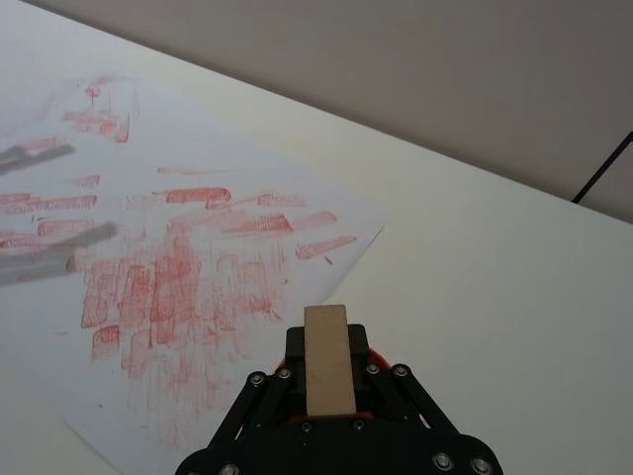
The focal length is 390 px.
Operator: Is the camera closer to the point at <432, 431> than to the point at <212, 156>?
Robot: yes
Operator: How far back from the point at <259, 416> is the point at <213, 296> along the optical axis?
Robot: Around 0.098 metres, I think.
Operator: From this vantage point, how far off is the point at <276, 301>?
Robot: That's 0.225 metres.
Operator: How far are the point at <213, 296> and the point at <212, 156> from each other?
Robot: I get 0.121 metres.
